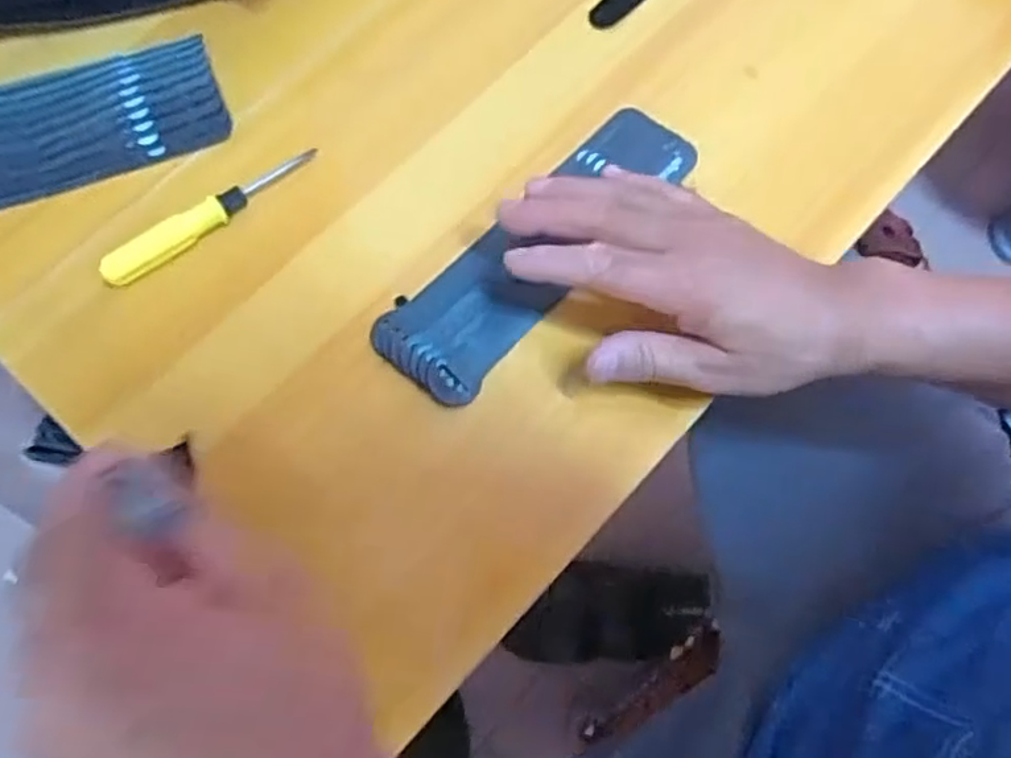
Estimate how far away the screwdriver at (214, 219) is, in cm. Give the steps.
Opposite edges: (101, 279), (315, 153)
True size across the view ≈ 12.9 cm
Size in the image = √((315 − 101)² + (279 − 153)²) = 248 px
Focal length ≈ 790 px
Depth = focal length × true size / size in the image = 790 × 12.9 / 248 = 41.1 cm
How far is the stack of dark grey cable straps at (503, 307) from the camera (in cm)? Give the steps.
Opposite edges: (660, 122), (405, 378)
True size across the view ≈ 19.4 cm
Size in the image = √((660 − 405)² + (378 − 122)²) = 361 px
Depth = focal length × true size / size in the image = 790 × 19.4 / 361 = 42.5 cm
